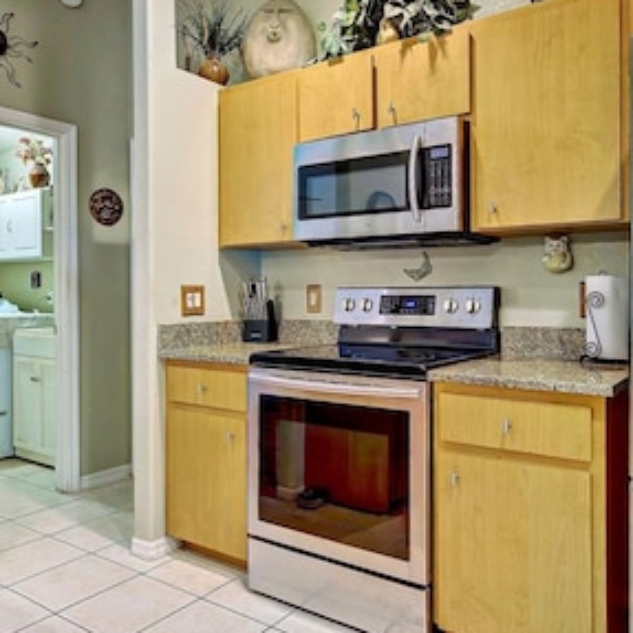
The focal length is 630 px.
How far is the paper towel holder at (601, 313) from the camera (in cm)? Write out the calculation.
Edge pixels: (604, 274), (604, 362)
Real span: about 27.8 cm
Span in pixels = 362 - 274 = 88 px
Depth = focal length * real span / span in pixels = 630 * 27.8 / 88 = 199.0 cm
